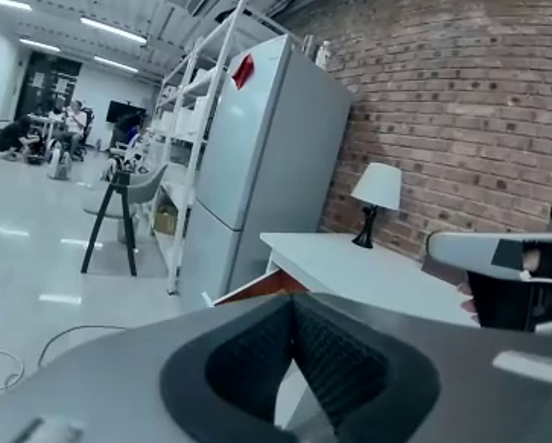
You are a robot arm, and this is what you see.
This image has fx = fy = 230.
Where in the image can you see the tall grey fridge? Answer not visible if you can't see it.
269,163
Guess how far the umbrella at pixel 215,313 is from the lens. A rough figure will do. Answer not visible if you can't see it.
not visible
